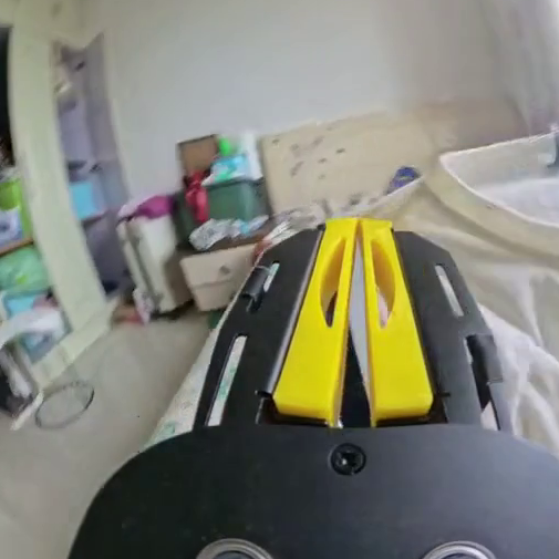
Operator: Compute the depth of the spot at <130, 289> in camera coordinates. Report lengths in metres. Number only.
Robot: 3.83
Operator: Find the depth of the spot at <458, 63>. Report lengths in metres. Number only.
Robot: 2.63
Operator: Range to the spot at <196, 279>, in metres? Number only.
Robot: 3.07
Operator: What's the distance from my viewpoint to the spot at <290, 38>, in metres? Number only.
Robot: 2.83
